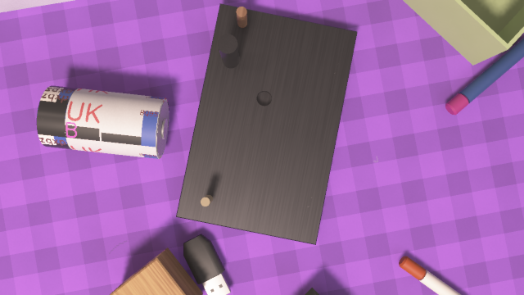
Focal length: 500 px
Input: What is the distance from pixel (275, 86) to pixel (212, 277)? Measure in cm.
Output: 11.1
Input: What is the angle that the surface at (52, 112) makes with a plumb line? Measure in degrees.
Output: 86
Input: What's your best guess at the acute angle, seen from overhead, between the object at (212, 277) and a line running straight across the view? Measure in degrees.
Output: 63
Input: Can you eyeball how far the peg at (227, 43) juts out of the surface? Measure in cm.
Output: 3.6
